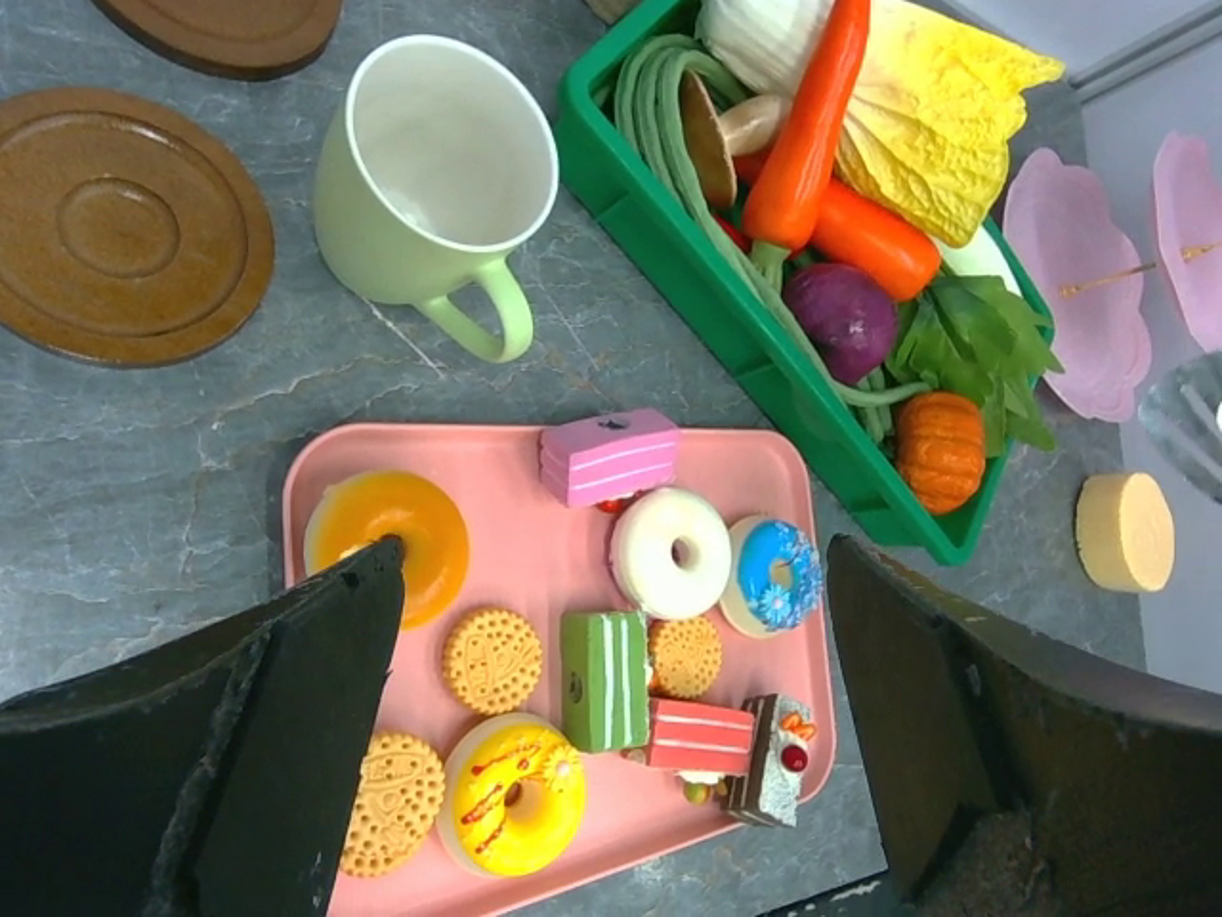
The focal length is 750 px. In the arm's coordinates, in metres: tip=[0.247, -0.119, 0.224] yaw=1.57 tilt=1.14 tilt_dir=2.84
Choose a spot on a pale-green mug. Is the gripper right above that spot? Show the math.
Pale-green mug: at (384, 237)
Where the gripper would land: (349, 584)
Offset right in the picture ≈ -0.015 m (measured in the arm's xy plane; from this camera angle, the point appears right of the landing spot)
Offset up in the picture ≈ 0.123 m
Picture right, in the arm's axes = (cos(yaw), sin(yaw)) = (cos(1.57), sin(1.57)) = (0.001, 1.000)
Picture up, in the arm's axes = (-sin(yaw), cos(yaw)) = (-1.000, 0.001)
Move = offset right × picture right + offset up × picture up = -0.015 × (0.001, 1.000) + 0.123 × (-1.000, 0.001) = (-0.123, -0.015) m
Goal = tip + move = (0.247, -0.119) + (-0.123, -0.015) = (0.124, -0.134) m
Distance to move = √((-0.123)² + (-0.015)²) = 0.124 m
Lined up (within 0.02 m)? 0.124 ≥ 0.02, so no
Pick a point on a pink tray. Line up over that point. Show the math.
Pink tray: at (518, 545)
Where the gripper would land: (349, 584)
Offset right in the picture ≈ 0.079 m
Offset up in the picture ≈ 0.020 m
Picture right, in the arm's axes = (cos(yaw), sin(yaw)) = (cos(1.57), sin(1.57)) = (0.001, 1.000)
Picture up, in the arm's axes = (-sin(yaw), cos(yaw)) = (-1.000, 0.001)
Move = offset right × picture right + offset up × picture up = 0.079 × (0.001, 1.000) + 0.020 × (-1.000, 0.001) = (-0.020, 0.079) m
Goal = tip + move = (0.247, -0.119) + (-0.020, 0.079) = (0.227, -0.040) m
Distance to move = √((-0.020)² + 0.079²) = 0.081 m
Lined up before moving (within 0.02 m)? 0.081 ≥ 0.02, so no
